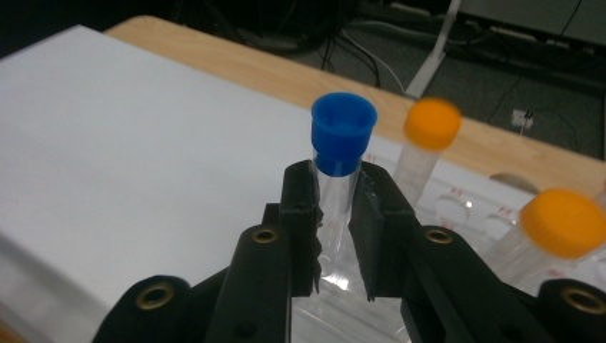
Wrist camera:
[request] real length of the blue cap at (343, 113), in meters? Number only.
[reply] 0.02
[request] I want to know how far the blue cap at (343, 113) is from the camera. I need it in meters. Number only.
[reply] 0.07
